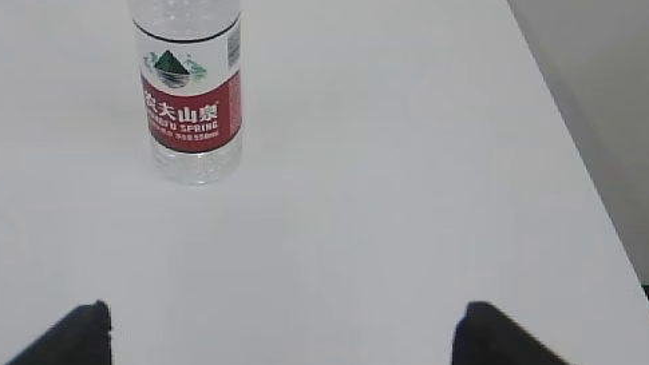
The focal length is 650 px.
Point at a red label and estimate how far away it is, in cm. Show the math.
Pixel: (192, 125)
Edges: (149, 116), (240, 111)
Size in the image = sqrt((240 - 149)**2 + (116 - 111)**2) = 91 px
Real size ~ 5.7 cm
Depth = focal length * real size / size in the image = 650 * 5.7 / 91 = 40.7 cm
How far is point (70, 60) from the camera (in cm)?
51.6
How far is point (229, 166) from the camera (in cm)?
44.6
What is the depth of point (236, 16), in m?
0.366
